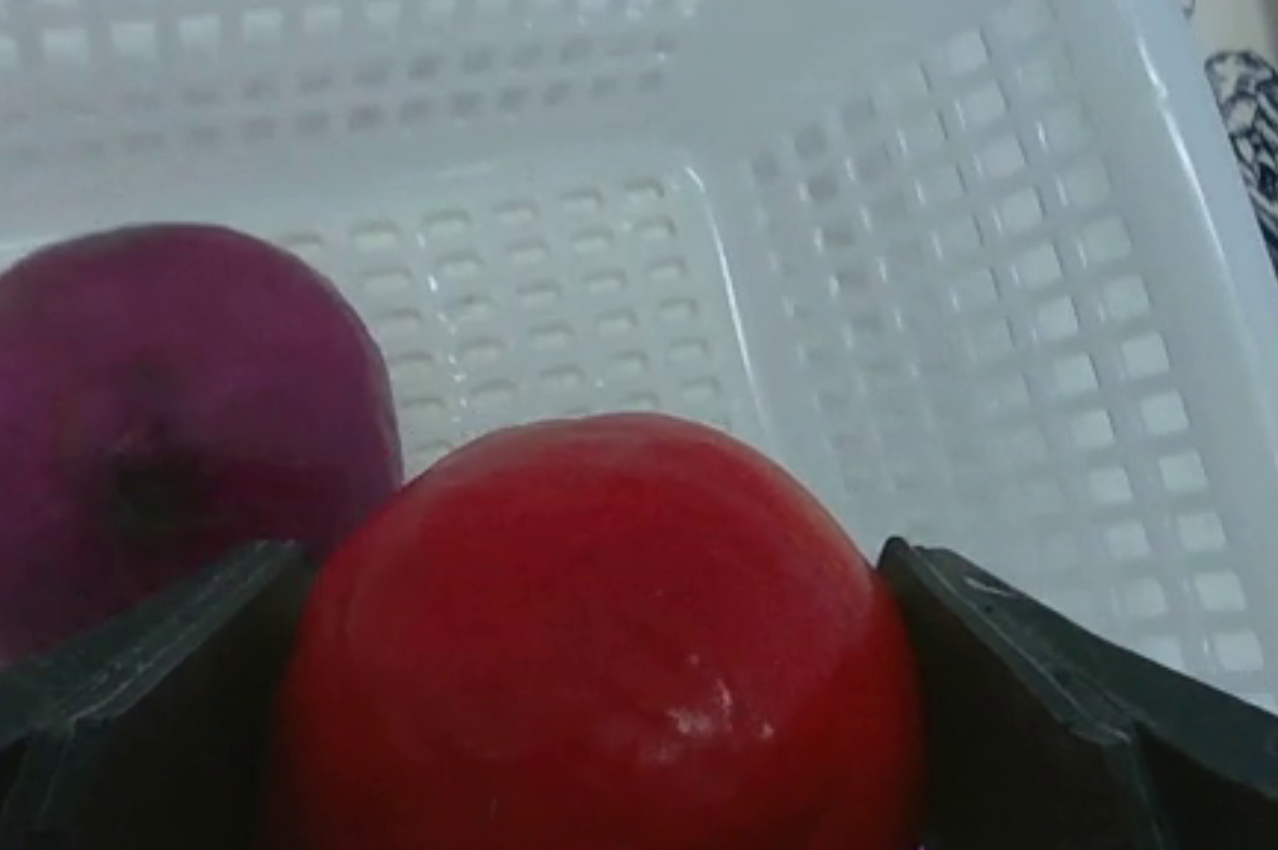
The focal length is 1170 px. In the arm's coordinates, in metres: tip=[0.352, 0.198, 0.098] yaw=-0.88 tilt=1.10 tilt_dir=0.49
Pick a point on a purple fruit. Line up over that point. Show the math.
Purple fruit: at (146, 429)
Going straight down, the gripper lands at: (573, 552)
Gap right in the image ≈ -0.052 m
Gap up in the image ≈ 0.016 m
Image right, in the arm's axes = (cos(yaw), sin(yaw)) = (cos(-0.88), sin(-0.88)) = (0.637, -0.771)
Image up, in the arm's axes = (-sin(yaw), cos(yaw)) = (0.771, 0.637)
Move = gap right × image right + gap up × image up = -0.052 × (0.637, -0.771) + 0.016 × (0.771, 0.637) = (-0.021, 0.050) m
Target = tip + move = (0.352, 0.198) + (-0.021, 0.050) = (0.331, 0.248) m
Length of the move = √((-0.021)² + 0.050²) = 0.054 m
Lined up to begin with (within 0.02 m)? 0.054 ≥ 0.02, so no
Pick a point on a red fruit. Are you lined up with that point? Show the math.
Red fruit: at (597, 733)
Going straight down, the gripper lands at: (573, 552)
Gap right in the image ≈ -0.015 m, ignoring height (the point only appears right of the landing spot because of the viewpoint)
Gap up in the image ≈ -0.018 m
Image right, in the arm's axes = (cos(yaw), sin(yaw)) = (cos(-0.88), sin(-0.88)) = (0.637, -0.771)
Image up, in the arm's axes = (-sin(yaw), cos(yaw)) = (0.771, 0.637)
Move = gap right × image right + gap up × image up = -0.015 × (0.637, -0.771) + (-0.018) × (0.771, 0.637) = (-0.023, 0.000) m
Target = tip + move = (0.352, 0.198) + (-0.023, 0.000) = (0.329, 0.198) m
Length of the move = √((-0.023)² + 0.000²) = 0.023 m
Lined up (within 0.02 m)? 0.023 ≥ 0.02, so no
